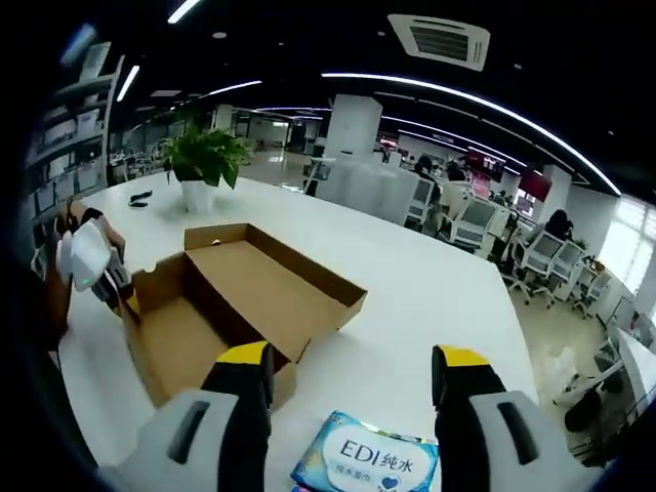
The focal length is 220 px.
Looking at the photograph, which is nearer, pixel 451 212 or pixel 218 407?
pixel 218 407

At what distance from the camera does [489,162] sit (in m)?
2.600

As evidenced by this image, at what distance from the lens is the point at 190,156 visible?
1.792ft

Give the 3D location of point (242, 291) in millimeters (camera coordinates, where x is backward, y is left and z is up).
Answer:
(-285, 144, -59)

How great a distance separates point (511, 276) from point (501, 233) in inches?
35.49

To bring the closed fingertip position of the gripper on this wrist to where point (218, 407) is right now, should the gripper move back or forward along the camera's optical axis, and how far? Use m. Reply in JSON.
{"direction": "back", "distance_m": 0.077}

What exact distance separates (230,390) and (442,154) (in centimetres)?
586.5

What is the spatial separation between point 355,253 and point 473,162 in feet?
10.666

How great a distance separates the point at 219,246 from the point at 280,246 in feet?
0.419

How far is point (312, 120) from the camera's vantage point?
16.058 ft

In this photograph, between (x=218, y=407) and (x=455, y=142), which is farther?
(x=455, y=142)

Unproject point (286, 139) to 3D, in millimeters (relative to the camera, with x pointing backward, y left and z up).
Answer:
(-5142, 1504, 2994)

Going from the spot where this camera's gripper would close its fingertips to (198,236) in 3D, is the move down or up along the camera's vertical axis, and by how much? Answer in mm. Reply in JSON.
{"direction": "up", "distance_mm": 83}

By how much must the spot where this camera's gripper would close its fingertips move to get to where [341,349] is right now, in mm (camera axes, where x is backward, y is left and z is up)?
(-206, 12, -108)

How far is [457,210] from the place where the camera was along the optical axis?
7.239 feet

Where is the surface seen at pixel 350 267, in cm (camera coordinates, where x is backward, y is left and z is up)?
(-56.3, -2.0, -4.2)

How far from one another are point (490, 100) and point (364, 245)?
399.5 centimetres

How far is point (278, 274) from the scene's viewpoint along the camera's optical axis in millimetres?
364

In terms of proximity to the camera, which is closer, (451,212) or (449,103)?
(451,212)

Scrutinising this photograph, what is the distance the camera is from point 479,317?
458 millimetres

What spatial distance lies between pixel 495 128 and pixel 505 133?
1.201ft

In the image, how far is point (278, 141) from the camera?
5173 millimetres

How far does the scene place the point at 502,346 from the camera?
0.366 m

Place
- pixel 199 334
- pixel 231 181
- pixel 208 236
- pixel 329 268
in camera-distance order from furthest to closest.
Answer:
pixel 231 181 → pixel 329 268 → pixel 208 236 → pixel 199 334

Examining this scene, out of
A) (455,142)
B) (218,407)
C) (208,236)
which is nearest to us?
(218,407)

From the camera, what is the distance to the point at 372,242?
72.5cm

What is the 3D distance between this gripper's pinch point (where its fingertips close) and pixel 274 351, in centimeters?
13.4
